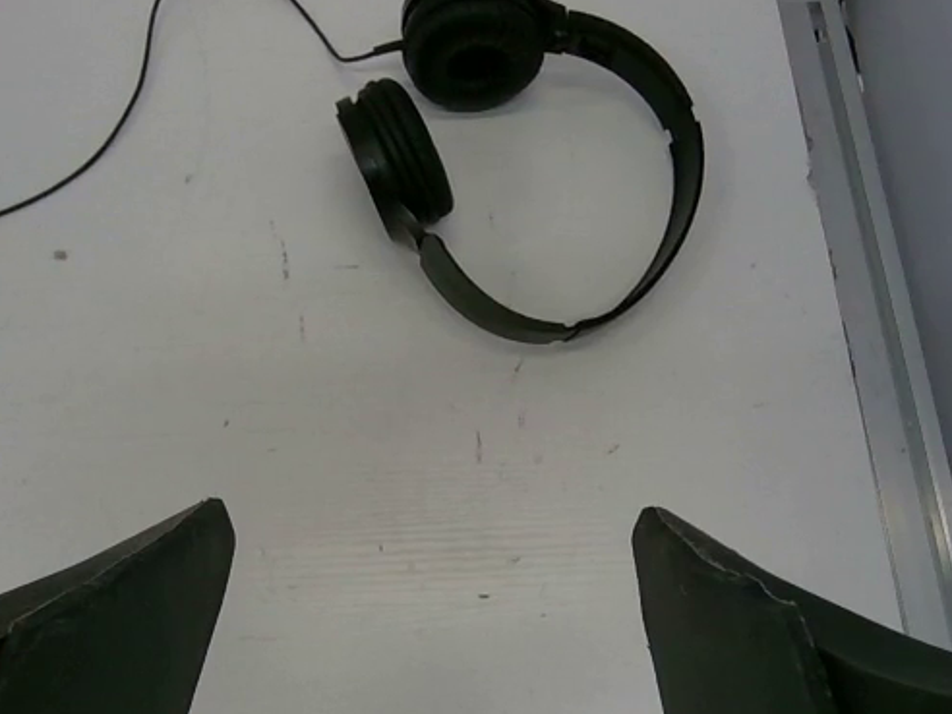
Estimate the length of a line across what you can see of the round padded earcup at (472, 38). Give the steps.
True size ≈ 6.9 cm
Opposite edges: (403, 38), (546, 38)
Size in the image = 546 − 403 = 143 px
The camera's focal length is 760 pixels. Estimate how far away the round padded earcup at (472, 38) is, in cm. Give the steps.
Depth = focal length × true size / size in the image = 760 × 6.9 / 143 = 36.7 cm
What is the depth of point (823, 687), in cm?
7.7
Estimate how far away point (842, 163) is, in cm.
41.3
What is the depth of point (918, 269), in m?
0.405
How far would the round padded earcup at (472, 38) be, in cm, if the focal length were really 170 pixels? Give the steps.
Depth = focal length × true size / size in the image = 170 × 6.9 / 143 = 8.2 cm
